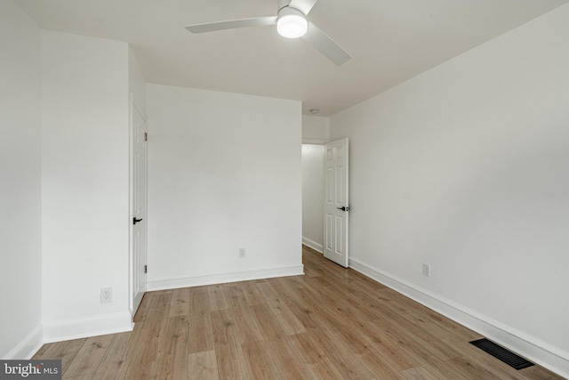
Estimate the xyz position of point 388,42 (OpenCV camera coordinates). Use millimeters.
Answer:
(907, -1281, 2328)

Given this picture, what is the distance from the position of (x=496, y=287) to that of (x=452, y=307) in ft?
1.63

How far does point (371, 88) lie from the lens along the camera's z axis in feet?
11.2

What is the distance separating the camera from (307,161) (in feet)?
18.9

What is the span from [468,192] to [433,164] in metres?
0.49

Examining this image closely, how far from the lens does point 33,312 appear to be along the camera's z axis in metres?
2.10

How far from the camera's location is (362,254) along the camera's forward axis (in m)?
3.96

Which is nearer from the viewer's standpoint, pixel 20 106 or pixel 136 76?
pixel 20 106

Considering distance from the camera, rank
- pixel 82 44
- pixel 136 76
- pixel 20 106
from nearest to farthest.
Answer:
pixel 20 106
pixel 82 44
pixel 136 76

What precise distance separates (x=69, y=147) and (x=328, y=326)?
2756 mm

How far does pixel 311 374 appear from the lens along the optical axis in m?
1.84

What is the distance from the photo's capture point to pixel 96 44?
7.63 ft

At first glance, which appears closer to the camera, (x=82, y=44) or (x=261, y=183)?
(x=82, y=44)

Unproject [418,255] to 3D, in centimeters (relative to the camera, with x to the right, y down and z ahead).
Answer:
(151, 74, 303)

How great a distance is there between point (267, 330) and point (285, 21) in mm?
2391

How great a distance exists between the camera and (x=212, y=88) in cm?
345

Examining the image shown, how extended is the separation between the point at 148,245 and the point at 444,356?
10.5 ft

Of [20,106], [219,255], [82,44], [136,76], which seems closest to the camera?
[20,106]

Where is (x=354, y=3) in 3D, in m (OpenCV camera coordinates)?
(0.47, -1.27, 1.82)

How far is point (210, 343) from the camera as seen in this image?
7.27 ft

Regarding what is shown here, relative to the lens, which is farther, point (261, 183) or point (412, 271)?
point (261, 183)

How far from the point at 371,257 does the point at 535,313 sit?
189cm

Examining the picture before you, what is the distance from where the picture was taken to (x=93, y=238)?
7.64ft
